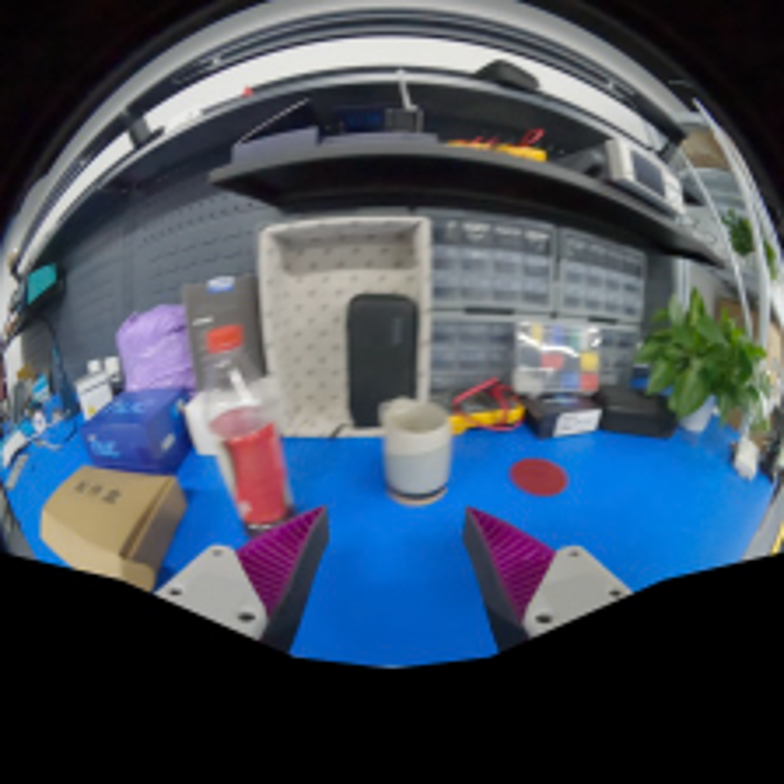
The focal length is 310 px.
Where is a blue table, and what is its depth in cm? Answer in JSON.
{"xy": [596, 519], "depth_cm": 30.3}
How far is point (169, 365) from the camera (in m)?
0.488
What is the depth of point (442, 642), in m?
0.191
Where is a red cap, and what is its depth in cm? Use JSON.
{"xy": [225, 341], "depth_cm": 23.9}
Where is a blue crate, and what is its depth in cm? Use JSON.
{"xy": [141, 432], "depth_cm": 34.1}
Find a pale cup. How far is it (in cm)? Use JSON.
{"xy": [418, 449], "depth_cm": 33.7}
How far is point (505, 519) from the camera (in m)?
0.331
